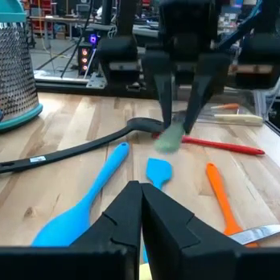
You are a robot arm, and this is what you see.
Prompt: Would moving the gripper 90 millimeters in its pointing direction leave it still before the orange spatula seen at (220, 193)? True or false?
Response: True

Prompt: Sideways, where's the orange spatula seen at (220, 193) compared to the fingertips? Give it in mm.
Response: From here, 133 millimeters to the right.

